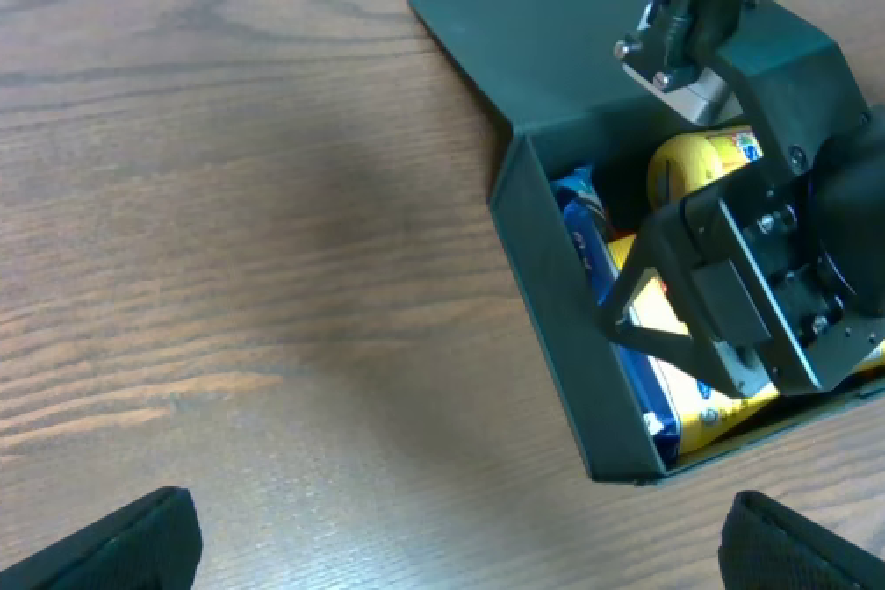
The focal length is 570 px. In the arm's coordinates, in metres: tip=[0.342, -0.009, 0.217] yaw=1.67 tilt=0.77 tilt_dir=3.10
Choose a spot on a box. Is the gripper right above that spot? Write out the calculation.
Box: pixel (527, 46)
Going straight down, the gripper lands at: (398, 503)
Error right in the image ≈ 0.067 m
Error up in the image ≈ 0.266 m
Image right, in the arm's axes = (cos(yaw), sin(yaw)) = (cos(1.67), sin(1.67)) = (-0.099, 0.995)
Image up, in the arm's axes = (-sin(yaw), cos(yaw)) = (-0.995, -0.099)
Move = error right × image right + error up × image up = 0.067 × (-0.099, 0.995) + 0.266 × (-0.995, -0.099) = (-0.271, 0.040) m
Goal = tip + move = (0.342, -0.009) + (-0.271, 0.040) = (0.071, 0.031) m
Distance to move = √((-0.271)² + 0.040²) = 0.274 m
Lined up (within 0.02 m)? 0.274 ≥ 0.02, so no
